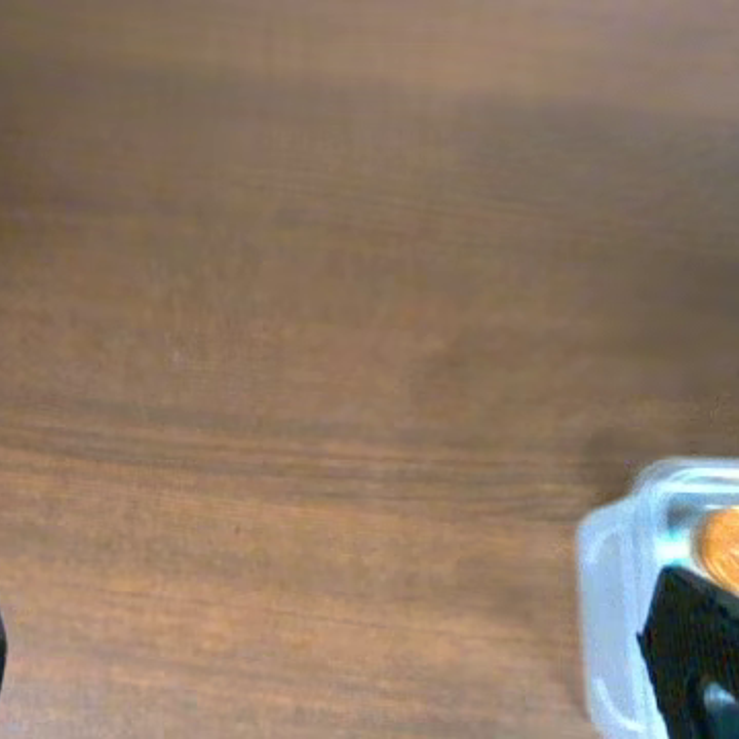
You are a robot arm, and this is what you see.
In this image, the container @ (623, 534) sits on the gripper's right.
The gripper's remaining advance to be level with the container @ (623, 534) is 0.147 m.
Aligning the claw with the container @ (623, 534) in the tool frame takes 0.121 m right and 0.110 m down.
